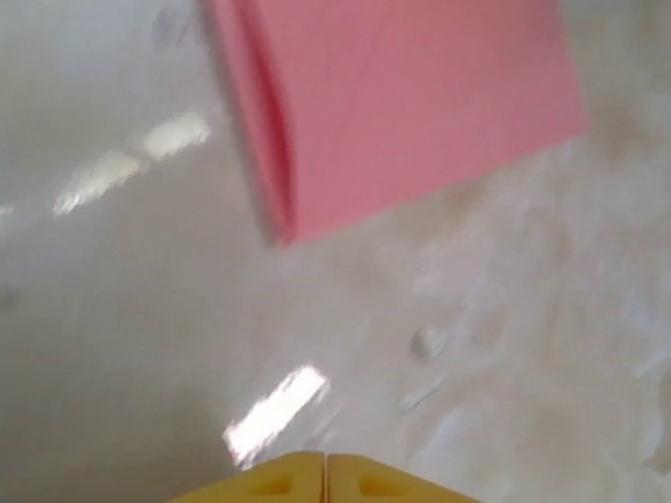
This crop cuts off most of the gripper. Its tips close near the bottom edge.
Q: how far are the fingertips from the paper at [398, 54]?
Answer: The gap is 7.9 centimeters.
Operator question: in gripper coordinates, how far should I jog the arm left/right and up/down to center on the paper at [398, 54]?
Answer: Move 1.3 centimeters right and 4.8 centimeters up.
